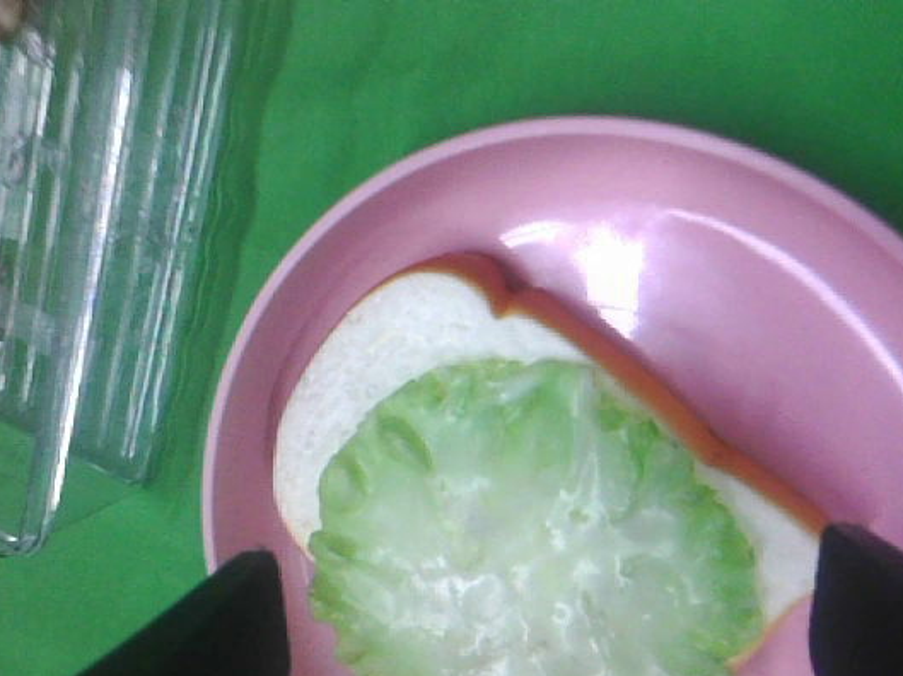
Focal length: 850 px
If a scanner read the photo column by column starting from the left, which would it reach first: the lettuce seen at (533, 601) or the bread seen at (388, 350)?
the bread
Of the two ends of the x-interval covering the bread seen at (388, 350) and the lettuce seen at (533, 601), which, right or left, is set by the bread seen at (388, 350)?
left
